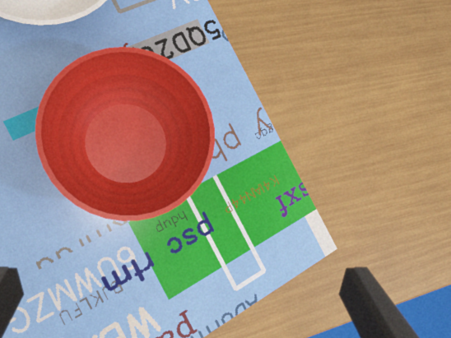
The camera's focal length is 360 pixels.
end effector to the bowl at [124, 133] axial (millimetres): 144
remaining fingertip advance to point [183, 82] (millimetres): 143
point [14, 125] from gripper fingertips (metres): 0.174
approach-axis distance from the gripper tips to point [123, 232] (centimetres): 11.1
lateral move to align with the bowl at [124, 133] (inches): left: 1.5
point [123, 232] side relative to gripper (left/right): left
